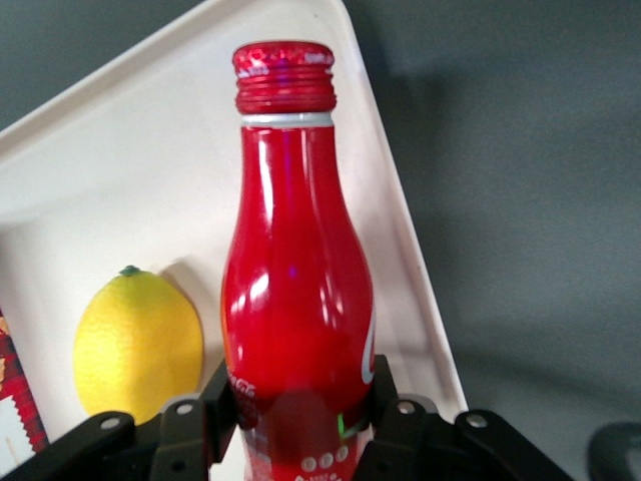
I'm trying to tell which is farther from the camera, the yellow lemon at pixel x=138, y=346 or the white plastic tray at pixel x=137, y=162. the white plastic tray
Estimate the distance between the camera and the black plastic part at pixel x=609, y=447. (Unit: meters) 0.152 m
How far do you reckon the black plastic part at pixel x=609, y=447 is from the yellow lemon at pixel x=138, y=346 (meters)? 0.196 m
